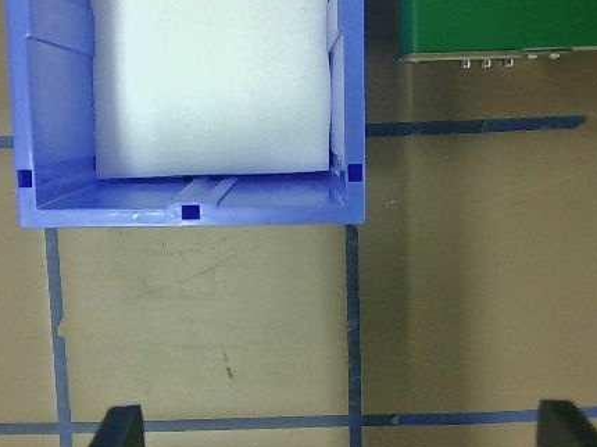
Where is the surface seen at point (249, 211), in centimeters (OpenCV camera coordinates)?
(-2.8, -0.7, 36.5)

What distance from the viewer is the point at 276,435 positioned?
0.540m

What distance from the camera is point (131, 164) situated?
0.466 meters

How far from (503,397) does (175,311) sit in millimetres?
275

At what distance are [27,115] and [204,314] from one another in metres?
0.224

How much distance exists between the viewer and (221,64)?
1.495 feet

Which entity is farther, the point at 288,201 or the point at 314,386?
the point at 314,386

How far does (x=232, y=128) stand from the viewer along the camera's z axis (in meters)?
0.463

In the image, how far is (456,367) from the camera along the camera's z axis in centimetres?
52.9

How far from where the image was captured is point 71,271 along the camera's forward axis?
51.7cm

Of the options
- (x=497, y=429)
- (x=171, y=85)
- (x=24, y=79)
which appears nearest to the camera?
(x=24, y=79)

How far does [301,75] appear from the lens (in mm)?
458

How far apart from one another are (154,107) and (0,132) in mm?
136

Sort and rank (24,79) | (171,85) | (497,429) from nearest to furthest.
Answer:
1. (24,79)
2. (171,85)
3. (497,429)

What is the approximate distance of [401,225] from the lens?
0.508 m

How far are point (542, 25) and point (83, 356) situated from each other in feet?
1.397

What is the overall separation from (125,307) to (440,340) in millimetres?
256

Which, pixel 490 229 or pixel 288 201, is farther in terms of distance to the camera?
pixel 490 229

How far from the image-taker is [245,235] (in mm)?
511

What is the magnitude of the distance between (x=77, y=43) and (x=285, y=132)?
0.508 feet

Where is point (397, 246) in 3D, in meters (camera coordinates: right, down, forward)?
(0.078, 0.018, 0.511)

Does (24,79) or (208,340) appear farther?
(208,340)

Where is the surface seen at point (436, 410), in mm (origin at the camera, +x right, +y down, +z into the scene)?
(112, 152, 535)
